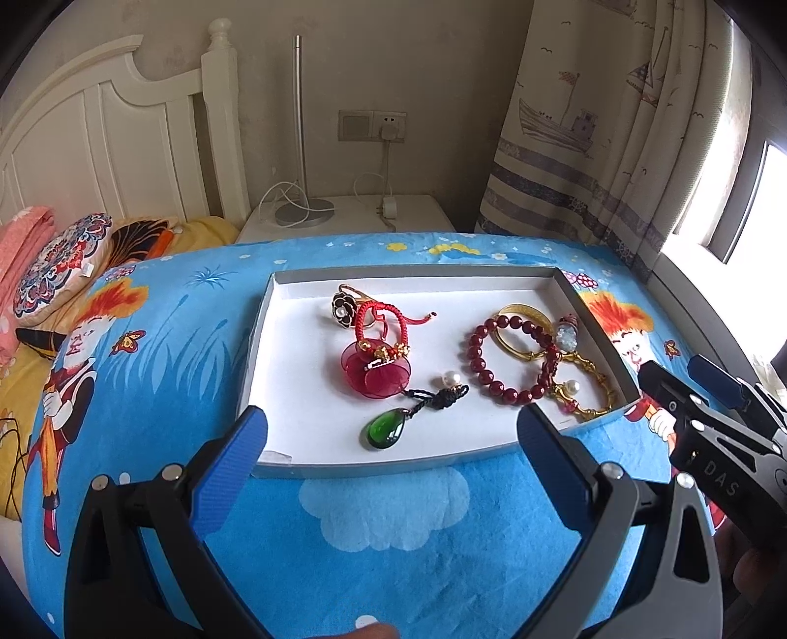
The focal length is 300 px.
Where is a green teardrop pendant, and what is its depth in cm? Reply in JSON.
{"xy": [383, 431], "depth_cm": 18.2}
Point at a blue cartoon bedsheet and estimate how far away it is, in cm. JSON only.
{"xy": [455, 551], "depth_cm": 13.7}
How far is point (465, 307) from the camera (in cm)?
27.5
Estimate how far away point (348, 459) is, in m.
0.174
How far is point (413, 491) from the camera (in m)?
0.163
